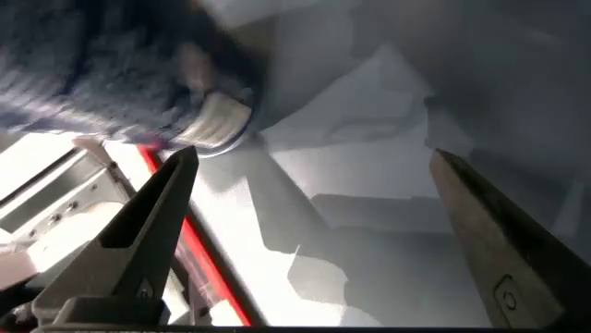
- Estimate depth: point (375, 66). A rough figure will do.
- Its depth is about 0.16 m.
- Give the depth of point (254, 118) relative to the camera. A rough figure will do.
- The depth is 0.17 m.
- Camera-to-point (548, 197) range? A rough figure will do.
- Roughly 0.14 m.
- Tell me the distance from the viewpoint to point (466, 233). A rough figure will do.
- That's 0.10 m.
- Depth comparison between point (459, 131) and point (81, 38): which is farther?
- That would be point (459, 131).
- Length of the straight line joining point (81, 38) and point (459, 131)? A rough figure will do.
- That's roughly 0.15 m.
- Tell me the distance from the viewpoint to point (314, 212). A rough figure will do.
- Depth: 0.16 m.
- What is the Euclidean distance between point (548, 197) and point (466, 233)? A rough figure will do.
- My estimate is 0.07 m.
